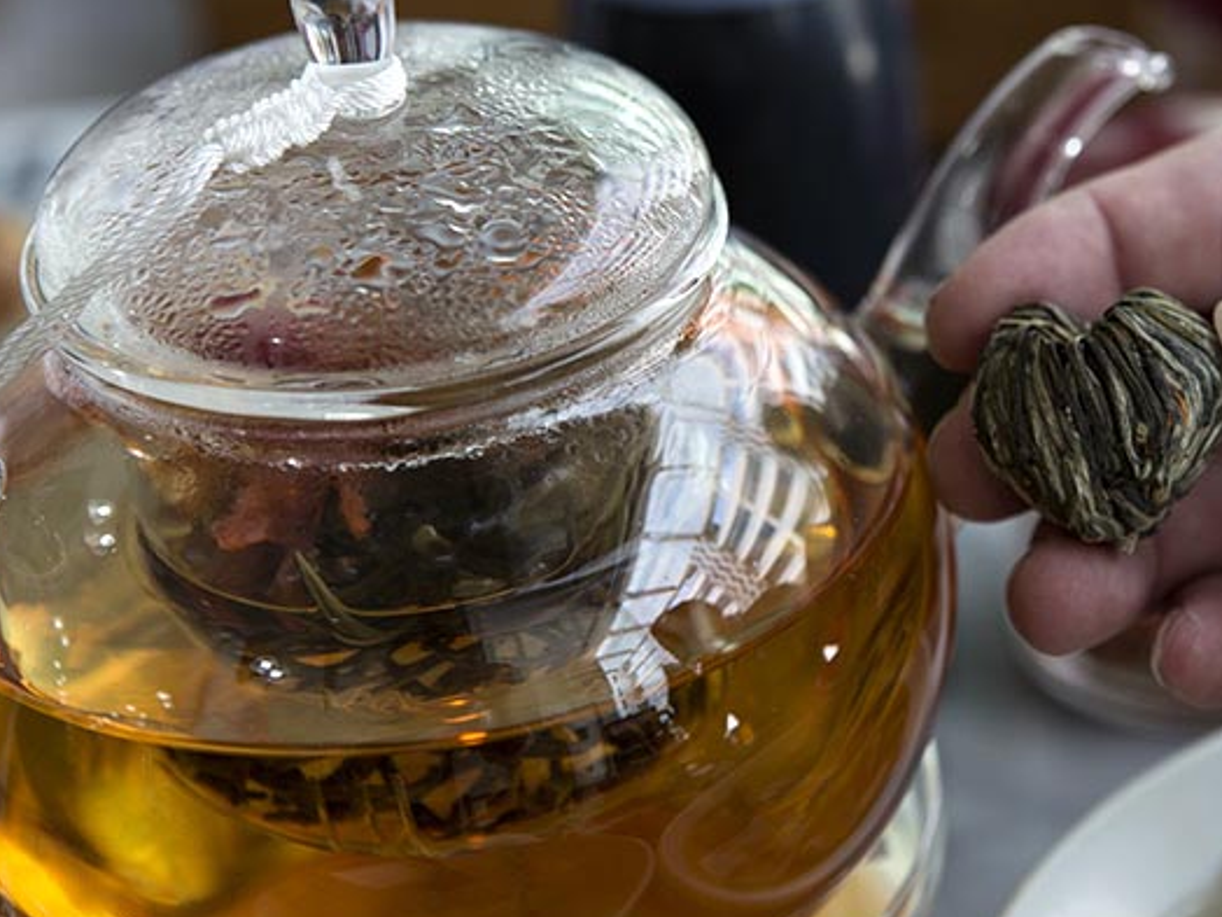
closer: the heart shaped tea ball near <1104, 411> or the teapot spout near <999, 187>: The heart shaped tea ball.
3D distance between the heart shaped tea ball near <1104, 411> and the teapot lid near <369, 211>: 3.2 inches.
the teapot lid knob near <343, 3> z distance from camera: 13.4 inches.
